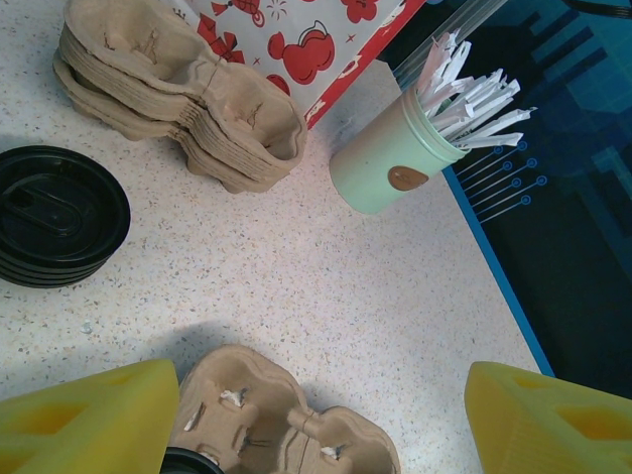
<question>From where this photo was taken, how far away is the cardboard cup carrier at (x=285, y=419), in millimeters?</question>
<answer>315 millimeters</answer>
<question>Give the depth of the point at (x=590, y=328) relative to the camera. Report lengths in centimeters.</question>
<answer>66.0 centimeters</answer>
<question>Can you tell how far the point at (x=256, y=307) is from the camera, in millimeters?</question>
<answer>380 millimeters</answer>
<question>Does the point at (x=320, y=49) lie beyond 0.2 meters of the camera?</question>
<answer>yes</answer>
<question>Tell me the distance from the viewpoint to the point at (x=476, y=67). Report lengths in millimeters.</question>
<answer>763 millimeters</answer>
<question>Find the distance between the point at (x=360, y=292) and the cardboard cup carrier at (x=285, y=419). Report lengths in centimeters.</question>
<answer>19.6 centimeters</answer>
